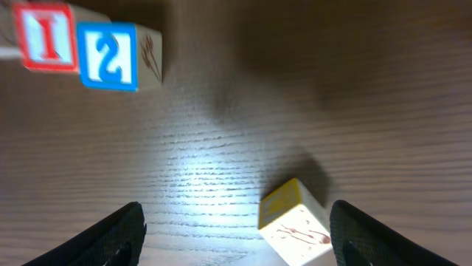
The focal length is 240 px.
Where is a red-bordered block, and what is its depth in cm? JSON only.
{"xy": [45, 23], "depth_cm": 11.1}
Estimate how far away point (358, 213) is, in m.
0.079
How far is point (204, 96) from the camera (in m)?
0.142
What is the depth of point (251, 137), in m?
0.145
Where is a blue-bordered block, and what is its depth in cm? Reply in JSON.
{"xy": [107, 45], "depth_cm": 10.9}
